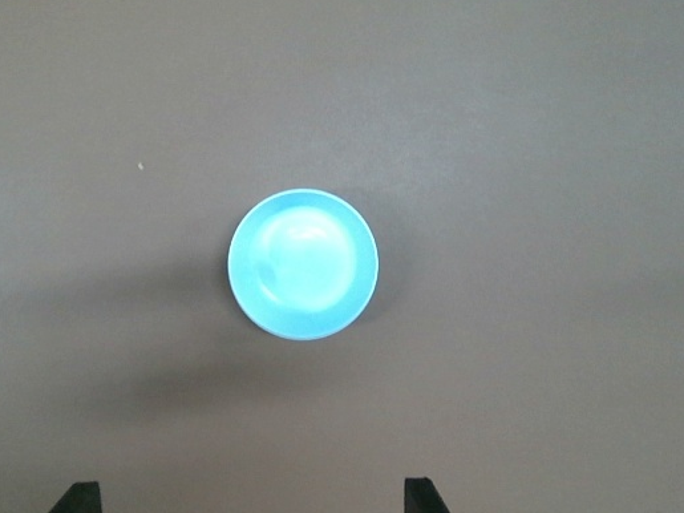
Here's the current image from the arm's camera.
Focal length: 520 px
Query: Could a parallel gripper set to 89 mm close around the blue bowl? (yes/no)
Result: no
Query: Range to the blue bowl, in mm?
Result: Close to 452 mm.
